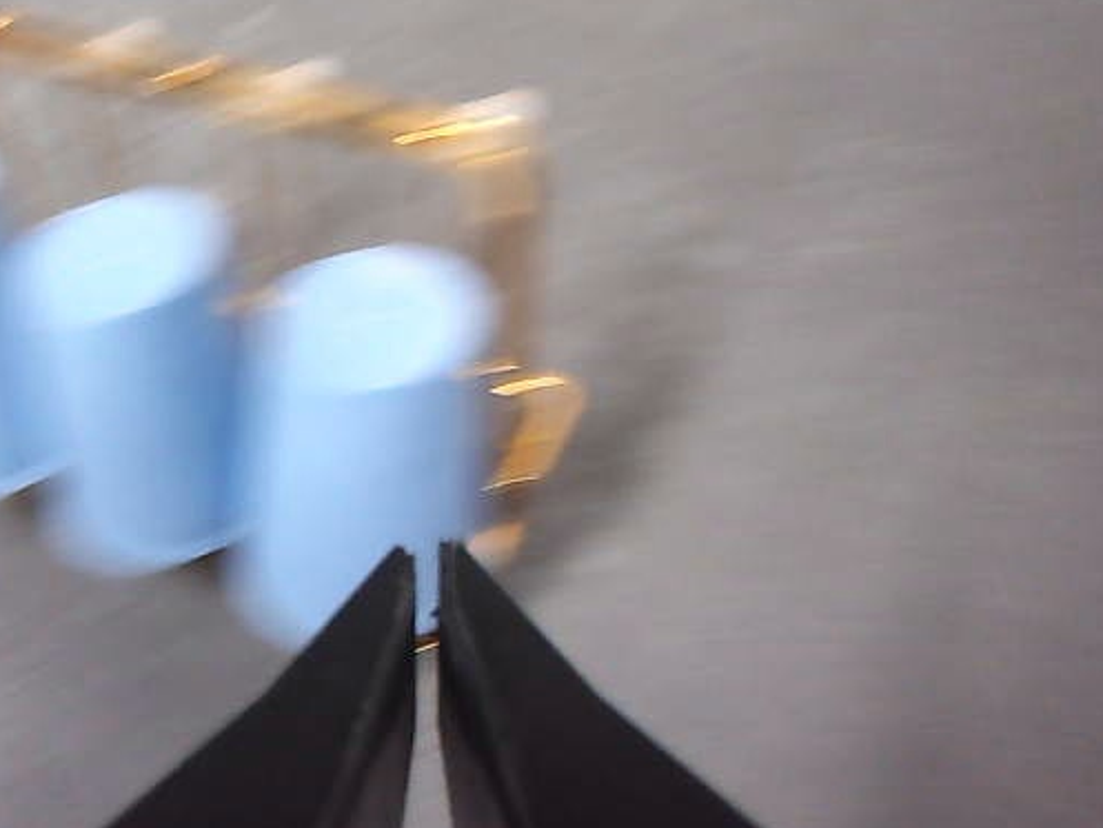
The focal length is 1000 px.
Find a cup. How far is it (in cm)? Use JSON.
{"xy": [120, 285], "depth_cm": 29.3}
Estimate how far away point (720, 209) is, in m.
0.498
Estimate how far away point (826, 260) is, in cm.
46.7
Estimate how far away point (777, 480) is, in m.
0.390
